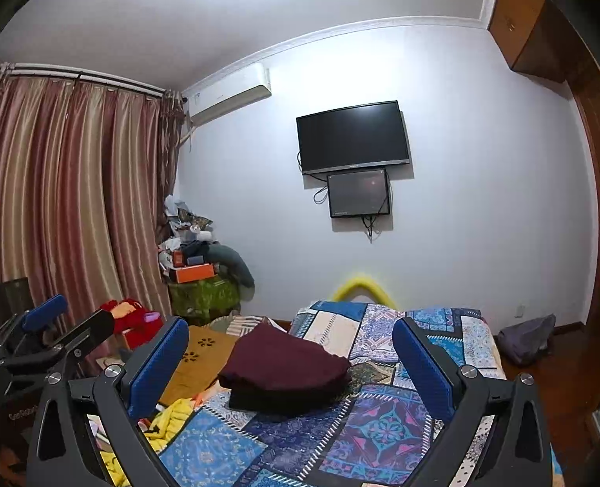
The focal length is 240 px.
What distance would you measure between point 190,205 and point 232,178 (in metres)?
0.550

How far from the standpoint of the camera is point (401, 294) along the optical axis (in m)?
1.514

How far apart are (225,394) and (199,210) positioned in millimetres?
1865

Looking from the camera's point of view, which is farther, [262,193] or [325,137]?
[262,193]

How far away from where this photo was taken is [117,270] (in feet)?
4.785

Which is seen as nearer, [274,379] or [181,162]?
[274,379]

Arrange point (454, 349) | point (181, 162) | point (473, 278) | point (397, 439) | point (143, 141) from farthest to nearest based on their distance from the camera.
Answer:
point (181, 162)
point (143, 141)
point (473, 278)
point (454, 349)
point (397, 439)

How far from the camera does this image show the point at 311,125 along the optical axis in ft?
5.041

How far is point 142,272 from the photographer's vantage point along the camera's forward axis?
160.3 centimetres

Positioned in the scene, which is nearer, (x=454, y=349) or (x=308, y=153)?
(x=454, y=349)

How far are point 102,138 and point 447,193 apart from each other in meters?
2.549

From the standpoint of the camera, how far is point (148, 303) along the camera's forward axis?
1591 millimetres

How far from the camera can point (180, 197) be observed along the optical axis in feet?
7.093

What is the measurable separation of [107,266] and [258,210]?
4.121 ft

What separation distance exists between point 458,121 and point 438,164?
14.46 inches

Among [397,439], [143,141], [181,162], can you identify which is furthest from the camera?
[181,162]

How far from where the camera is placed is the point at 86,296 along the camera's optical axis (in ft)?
3.736

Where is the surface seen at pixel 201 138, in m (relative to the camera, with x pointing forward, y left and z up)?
(1.995, 0.916, 1.003)

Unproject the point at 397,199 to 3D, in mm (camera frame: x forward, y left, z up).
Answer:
(1451, -627, 288)

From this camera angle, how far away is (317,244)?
170.1 centimetres

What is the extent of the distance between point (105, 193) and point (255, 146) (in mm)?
1273

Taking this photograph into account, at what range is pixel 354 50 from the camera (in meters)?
1.366

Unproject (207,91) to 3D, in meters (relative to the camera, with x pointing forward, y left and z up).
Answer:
(1.762, 0.818, 1.394)
